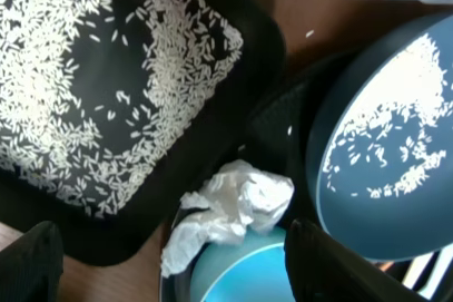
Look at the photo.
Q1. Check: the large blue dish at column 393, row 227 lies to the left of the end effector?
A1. No.

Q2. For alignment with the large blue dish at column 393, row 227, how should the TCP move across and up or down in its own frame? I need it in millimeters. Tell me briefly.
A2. You'd move 185 mm right and 150 mm down.

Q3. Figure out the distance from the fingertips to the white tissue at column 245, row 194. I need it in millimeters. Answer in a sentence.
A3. From the end effector fingertips to the white tissue at column 245, row 194 it is 159 mm.

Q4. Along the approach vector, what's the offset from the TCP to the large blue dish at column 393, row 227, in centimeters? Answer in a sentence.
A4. The approach depth from the fingertips to the large blue dish at column 393, row 227 is about 16.0 cm.

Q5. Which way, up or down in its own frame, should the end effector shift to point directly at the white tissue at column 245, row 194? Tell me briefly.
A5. Move the gripper down.

